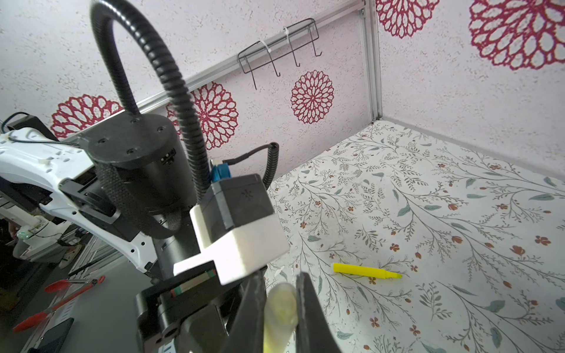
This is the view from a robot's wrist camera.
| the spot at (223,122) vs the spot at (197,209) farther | spot at (223,122) |
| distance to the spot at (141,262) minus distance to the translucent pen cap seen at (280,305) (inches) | 12 |
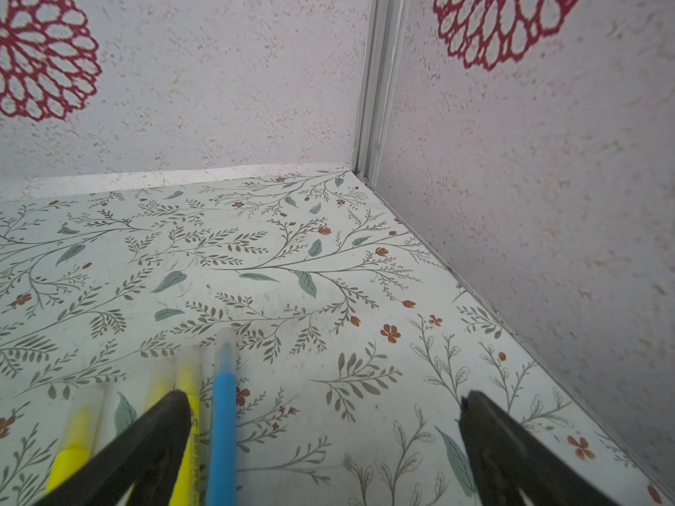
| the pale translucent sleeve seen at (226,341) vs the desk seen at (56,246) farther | desk |
